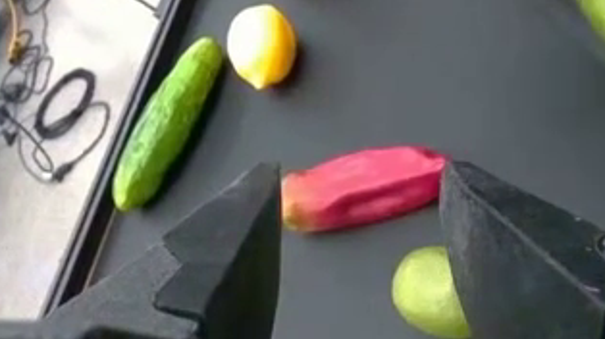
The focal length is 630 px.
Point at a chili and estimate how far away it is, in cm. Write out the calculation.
Location: (361, 185)
Opposite edges: (356, 150), (372, 222)
Apparent span = √((372 - 356)² + (222 - 150)²) = 74 px
Actual span ≈ 4.6 cm
Distance from the camera = focal length · actual span / apparent span = 630 · 4.6 / 74 = 39.2 cm
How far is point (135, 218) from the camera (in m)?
0.534
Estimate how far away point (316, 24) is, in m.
0.526
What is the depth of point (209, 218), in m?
0.083
